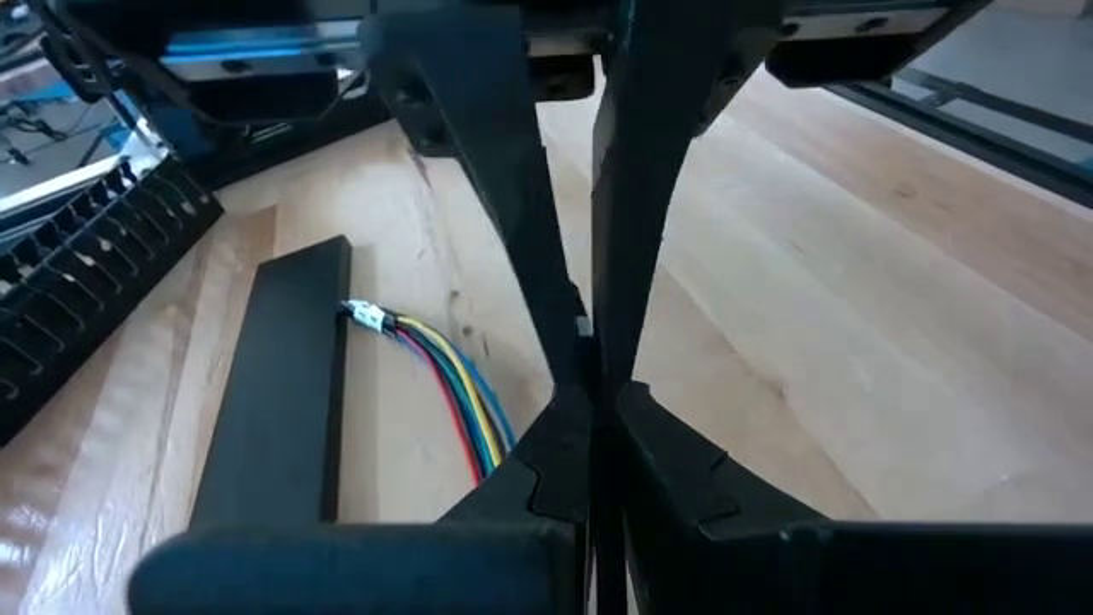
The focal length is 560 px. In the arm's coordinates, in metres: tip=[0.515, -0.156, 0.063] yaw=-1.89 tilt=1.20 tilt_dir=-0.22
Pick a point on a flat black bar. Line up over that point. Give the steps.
Flat black bar: pixel (280, 402)
Going straight down, the gripper lands at: (649, 556)
Offset right in the picture ≈ -0.135 m
Offset up in the picture ≈ 0.070 m
Picture right, in the arm's axes = (cos(yaw), sin(yaw)) = (cos(-1.89), sin(-1.89)) = (-0.314, -0.949)
Picture up, in the arm's axes = (-sin(yaw), cos(yaw)) = (0.949, -0.314)
Move = offset right × picture right + offset up × picture up = -0.135 × (-0.314, -0.949) + 0.070 × (0.949, -0.314) = (0.109, 0.106) m
Goal = tip + move = (0.515, -0.156) + (0.109, 0.106) = (0.624, -0.050) m
Length of the move = √(0.109² + 0.106²) = 0.152 m
Lined up already (within 0.02 m)? 0.152 ≥ 0.02, so no
